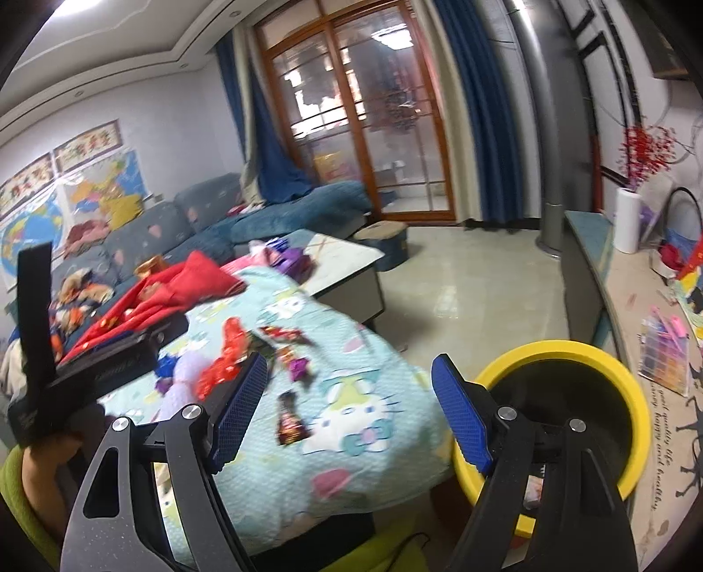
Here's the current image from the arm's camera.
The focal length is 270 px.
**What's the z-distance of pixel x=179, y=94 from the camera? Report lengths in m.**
2.24

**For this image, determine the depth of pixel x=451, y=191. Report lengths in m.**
2.06

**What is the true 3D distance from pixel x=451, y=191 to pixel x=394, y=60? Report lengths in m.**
1.29

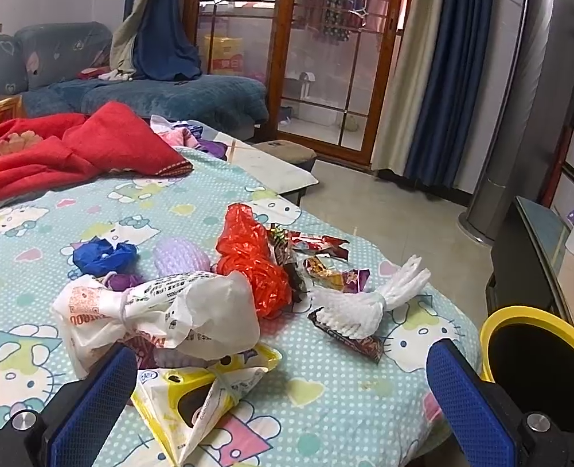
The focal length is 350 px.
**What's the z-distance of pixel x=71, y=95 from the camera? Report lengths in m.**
1.85

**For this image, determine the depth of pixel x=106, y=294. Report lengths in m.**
0.22

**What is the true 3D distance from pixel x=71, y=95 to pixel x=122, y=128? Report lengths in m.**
1.88

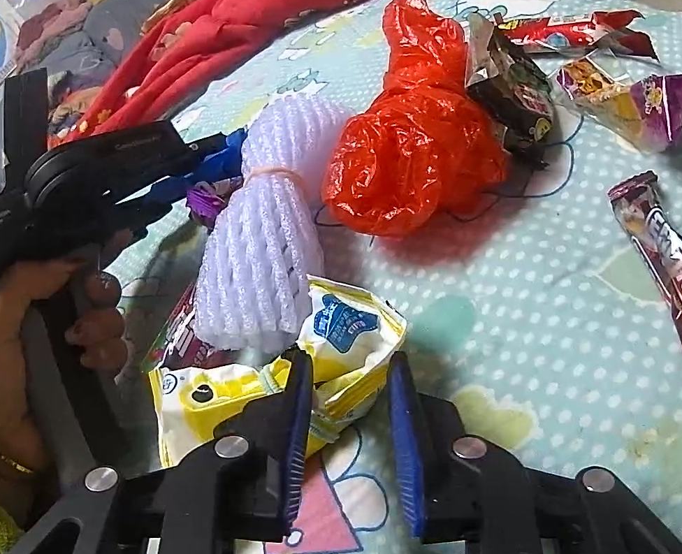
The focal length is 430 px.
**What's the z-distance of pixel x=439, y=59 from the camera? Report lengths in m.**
0.18

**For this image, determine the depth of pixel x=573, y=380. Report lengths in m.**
0.11

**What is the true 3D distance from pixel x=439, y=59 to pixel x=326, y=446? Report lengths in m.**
0.17

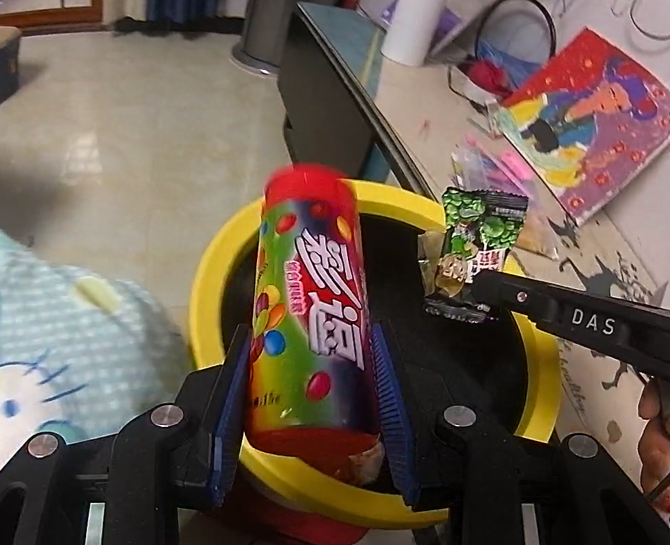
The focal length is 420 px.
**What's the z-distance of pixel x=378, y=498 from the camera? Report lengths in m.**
0.20

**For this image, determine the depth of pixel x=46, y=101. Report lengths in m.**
1.10

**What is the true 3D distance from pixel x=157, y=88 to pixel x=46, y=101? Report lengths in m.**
0.42

